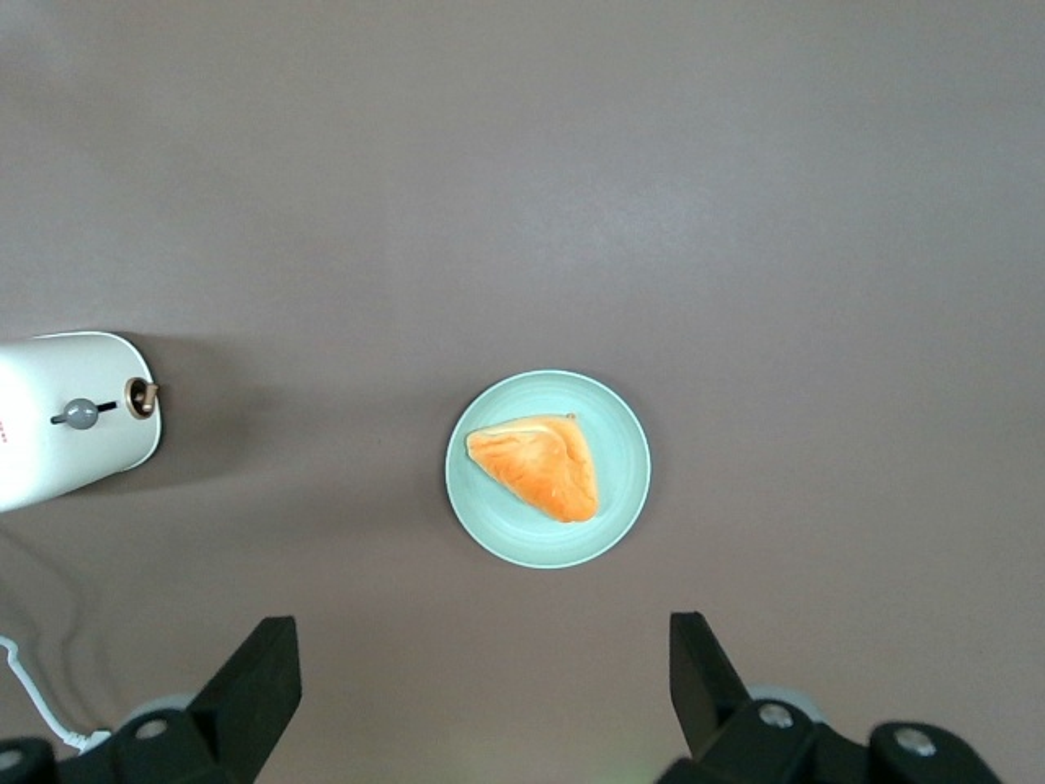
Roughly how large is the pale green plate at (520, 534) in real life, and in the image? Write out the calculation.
Real span ≈ 20.1 cm
Edges: (446, 468), (650, 468)
Span in the image = 650 - 446 = 204 px
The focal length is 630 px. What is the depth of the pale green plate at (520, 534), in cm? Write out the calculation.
Distance from the camera = focal length · real span / span in the image = 630 · 20.1 / 204 = 62.1 cm
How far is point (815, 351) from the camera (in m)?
0.625
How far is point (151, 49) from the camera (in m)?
0.573
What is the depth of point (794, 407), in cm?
63.3
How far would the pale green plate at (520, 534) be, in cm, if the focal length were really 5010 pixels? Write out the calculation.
Distance from the camera = focal length · real span / span in the image = 5010 · 20.1 / 204 = 493.6 cm
